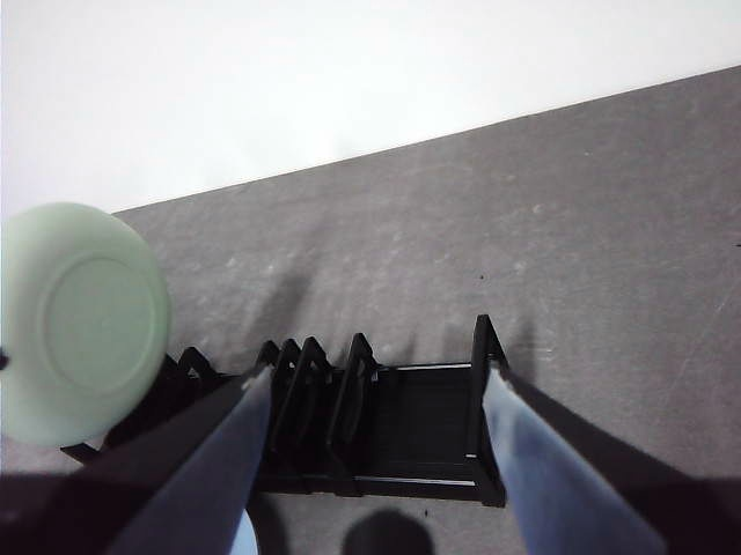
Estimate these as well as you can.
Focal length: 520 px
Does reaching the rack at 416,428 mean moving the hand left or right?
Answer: right
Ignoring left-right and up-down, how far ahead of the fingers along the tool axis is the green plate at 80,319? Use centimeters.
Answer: 22.6
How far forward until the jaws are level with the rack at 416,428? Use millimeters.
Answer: 254
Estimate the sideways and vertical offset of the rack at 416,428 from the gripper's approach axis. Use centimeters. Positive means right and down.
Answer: 3.2, 21.1
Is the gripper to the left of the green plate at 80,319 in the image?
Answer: No
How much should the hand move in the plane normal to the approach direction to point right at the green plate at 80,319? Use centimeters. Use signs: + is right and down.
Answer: -21.5, 9.4
